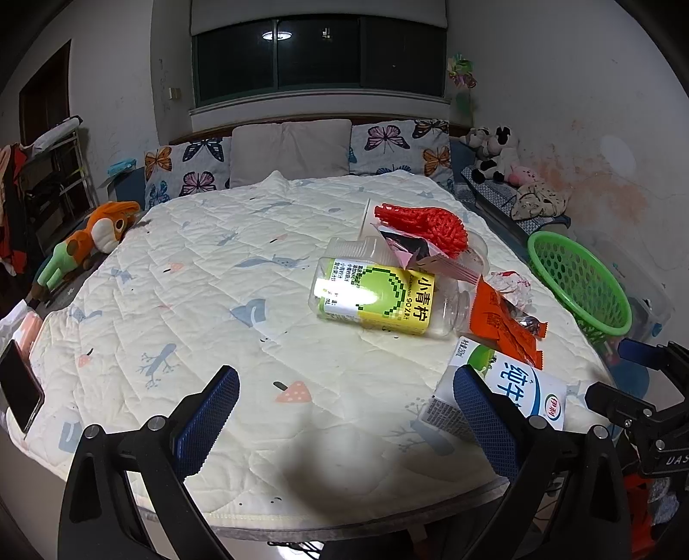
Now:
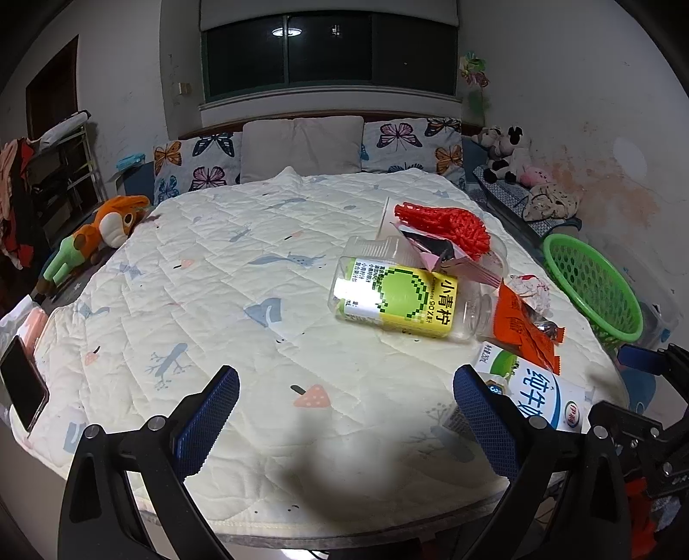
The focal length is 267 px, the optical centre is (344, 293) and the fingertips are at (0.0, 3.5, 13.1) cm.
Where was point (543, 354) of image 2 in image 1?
[523, 349]
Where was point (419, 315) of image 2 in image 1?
[396, 312]
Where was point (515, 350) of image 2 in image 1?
[493, 344]
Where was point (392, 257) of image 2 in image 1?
[370, 257]
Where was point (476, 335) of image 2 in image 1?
[455, 331]
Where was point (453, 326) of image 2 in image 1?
[431, 323]
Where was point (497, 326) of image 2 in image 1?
[473, 321]
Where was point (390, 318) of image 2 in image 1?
[369, 315]
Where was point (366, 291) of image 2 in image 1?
[345, 290]
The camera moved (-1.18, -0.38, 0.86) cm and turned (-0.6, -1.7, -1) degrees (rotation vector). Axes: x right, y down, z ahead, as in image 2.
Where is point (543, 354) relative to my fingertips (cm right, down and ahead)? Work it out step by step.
In image 1: (523, 349)
Lens distortion: too large to triangulate
Depth ≈ 18.8 cm
Right of the camera ≈ 18.2 cm
Down from the camera ≈ 5.6 cm
From the fingertips = (right, down, depth) - fingertips = (18.2, 5.6, 18.8) - (0.0, 3.5, 13.1) = (18.2, 2.1, 5.7) cm
If I closed now, would that point be between the fingertips? no
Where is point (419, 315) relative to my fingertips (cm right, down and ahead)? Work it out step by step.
In image 1: (396, 312)
Lens distortion: too large to triangulate
Depth ≈ 22.3 cm
Right of the camera ≈ 6.5 cm
Down from the camera ≈ 1.9 cm
From the fingertips = (right, down, depth) - fingertips = (6.5, 1.9, 22.3) - (0.0, 3.5, 13.1) = (6.5, -1.6, 9.2) cm
If I closed now, would that point be between the fingertips? no
